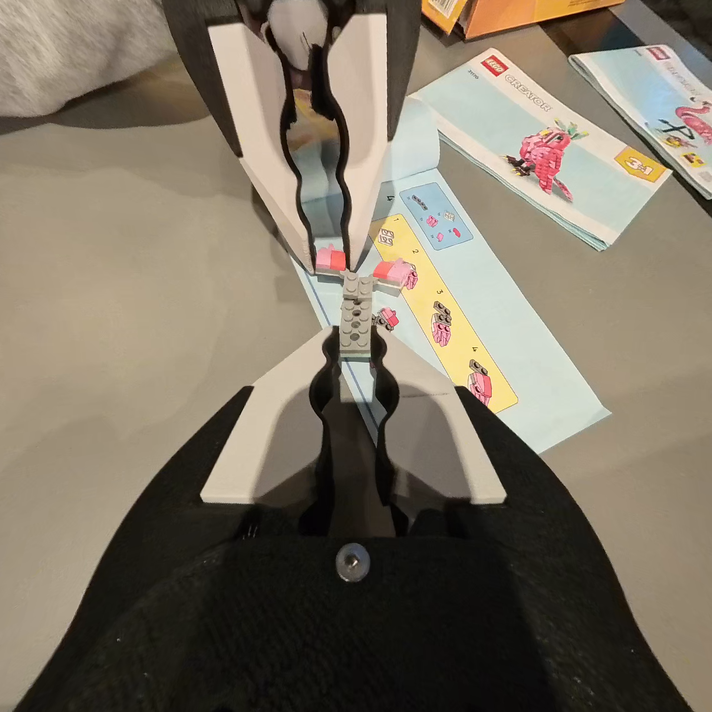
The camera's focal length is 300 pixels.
Input: Give me the depth of point (411, 435). Round it.
Output: 8 centimeters
Input: Estimate how far from the lens point (9, 451) is. Round it.
Output: 13 centimeters
Input: What's the range from the camera to point (623, 336)? Round it.
Output: 18 centimeters
Input: What distance is point (648, 197) from the camera at? Round it.
Output: 23 centimeters
Input: How far away does point (465, 244) sit from the point where this was shot? Round it.
Output: 20 centimeters
Input: Can you measure point (190, 276) to point (411, 435)? Round it.
Output: 16 centimeters
